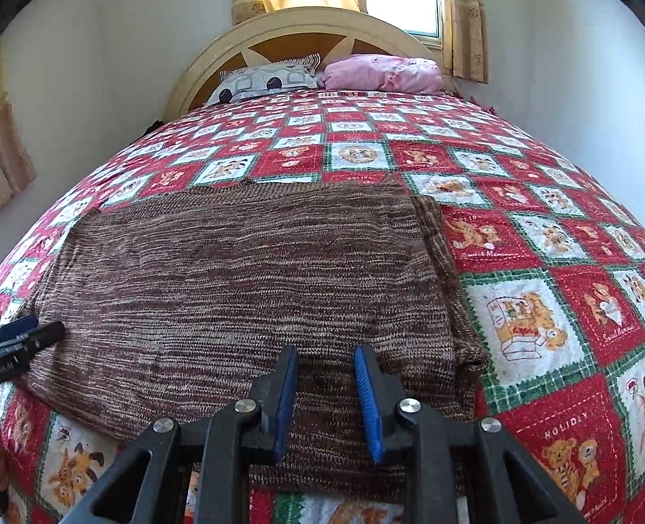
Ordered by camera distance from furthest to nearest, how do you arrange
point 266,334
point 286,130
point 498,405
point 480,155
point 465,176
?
point 286,130 → point 480,155 → point 465,176 → point 266,334 → point 498,405

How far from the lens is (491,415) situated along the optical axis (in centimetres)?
9.0

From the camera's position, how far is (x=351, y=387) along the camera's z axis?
0.107 m

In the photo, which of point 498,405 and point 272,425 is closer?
point 272,425

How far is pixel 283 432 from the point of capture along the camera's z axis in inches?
2.72

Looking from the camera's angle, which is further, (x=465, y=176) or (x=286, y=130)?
(x=286, y=130)

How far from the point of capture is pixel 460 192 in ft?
0.885

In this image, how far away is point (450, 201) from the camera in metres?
0.252

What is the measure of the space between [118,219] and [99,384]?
22.4 centimetres

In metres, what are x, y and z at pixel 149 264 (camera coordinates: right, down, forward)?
(-0.142, 0.000, 0.191)

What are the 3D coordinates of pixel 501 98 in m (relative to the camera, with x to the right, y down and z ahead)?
(1.225, -1.165, 1.332)

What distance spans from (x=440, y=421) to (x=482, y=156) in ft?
1.444

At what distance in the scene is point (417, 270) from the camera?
0.493 feet

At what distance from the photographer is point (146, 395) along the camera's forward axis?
0.111 metres

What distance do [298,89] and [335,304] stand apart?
4.401 ft

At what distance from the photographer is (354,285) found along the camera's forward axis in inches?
5.91

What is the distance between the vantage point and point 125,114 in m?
1.443

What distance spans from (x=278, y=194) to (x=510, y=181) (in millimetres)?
309

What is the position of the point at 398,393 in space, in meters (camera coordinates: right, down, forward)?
(0.025, 0.042, 0.079)

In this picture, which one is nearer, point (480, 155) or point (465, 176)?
point (465, 176)

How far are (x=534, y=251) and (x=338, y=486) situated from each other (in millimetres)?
225

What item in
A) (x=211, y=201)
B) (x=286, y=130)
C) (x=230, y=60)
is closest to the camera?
(x=211, y=201)
